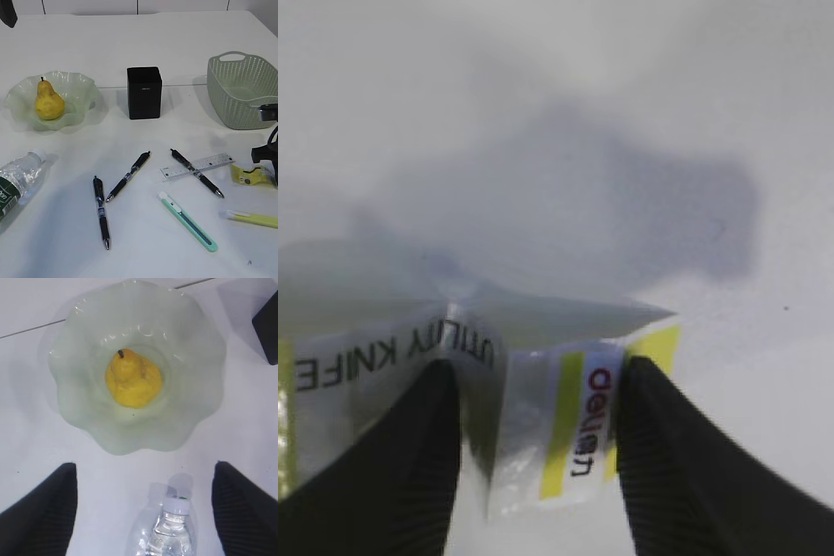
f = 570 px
Question: The distance from the gripper fingertips to the yellow waste paper at x=569, y=417 is what? Measure in inches. Return JSON.
Answer: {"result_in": 0.5}

